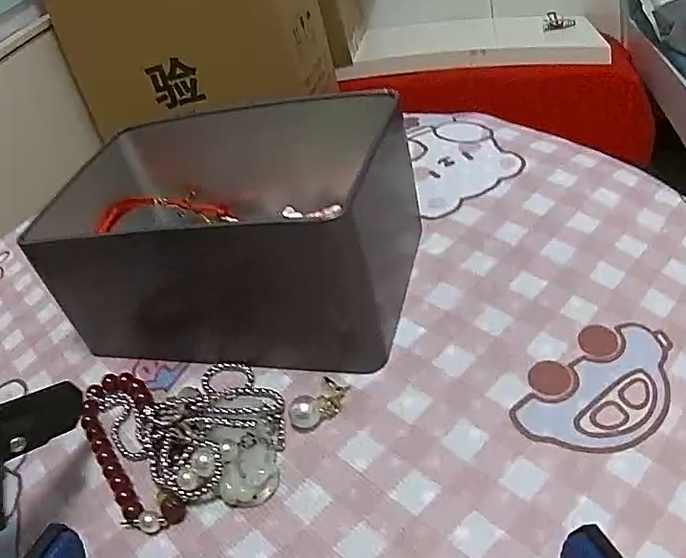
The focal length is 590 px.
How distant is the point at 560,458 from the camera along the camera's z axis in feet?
0.550

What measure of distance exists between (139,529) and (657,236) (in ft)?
0.787

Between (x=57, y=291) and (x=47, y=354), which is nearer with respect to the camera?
(x=57, y=291)

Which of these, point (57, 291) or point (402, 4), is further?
point (402, 4)

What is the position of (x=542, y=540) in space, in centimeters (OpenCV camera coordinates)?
(5.8, 7.2, 14.9)

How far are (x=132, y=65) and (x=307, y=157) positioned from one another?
924 mm

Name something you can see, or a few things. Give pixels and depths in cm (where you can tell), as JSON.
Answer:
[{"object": "grey metal box", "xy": [225, 277], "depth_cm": 19.4}, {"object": "red bead bracelet", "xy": [107, 445]}, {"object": "red bench", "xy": [502, 88], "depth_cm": 130.1}]

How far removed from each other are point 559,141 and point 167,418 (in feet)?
0.794

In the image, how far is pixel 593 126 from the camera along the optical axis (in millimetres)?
1318

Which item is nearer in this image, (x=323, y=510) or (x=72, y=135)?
(x=323, y=510)

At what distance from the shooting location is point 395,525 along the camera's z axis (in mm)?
162

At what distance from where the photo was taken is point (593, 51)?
1.237 m

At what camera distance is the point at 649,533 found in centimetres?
14.2

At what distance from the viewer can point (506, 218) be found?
0.853 ft

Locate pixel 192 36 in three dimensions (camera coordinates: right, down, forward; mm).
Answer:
(-263, -442, 977)

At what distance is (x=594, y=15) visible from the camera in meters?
1.444

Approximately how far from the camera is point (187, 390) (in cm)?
21.5

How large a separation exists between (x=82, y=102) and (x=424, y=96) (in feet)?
2.505
